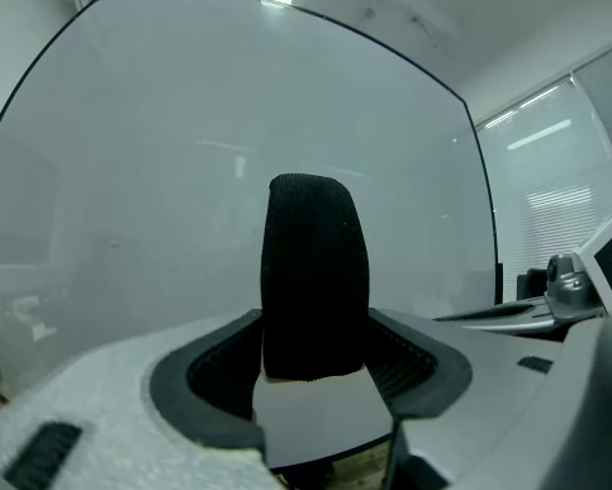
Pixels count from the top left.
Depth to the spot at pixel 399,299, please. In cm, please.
26.7 cm.
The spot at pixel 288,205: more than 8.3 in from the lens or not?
no
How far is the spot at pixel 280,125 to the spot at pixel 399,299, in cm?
Close to 29.7 cm.
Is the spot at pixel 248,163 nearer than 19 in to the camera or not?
yes
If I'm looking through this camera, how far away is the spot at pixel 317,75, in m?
Roughly 0.240 m from the viewpoint.
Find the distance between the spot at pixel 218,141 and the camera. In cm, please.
Approximately 19.1 cm.
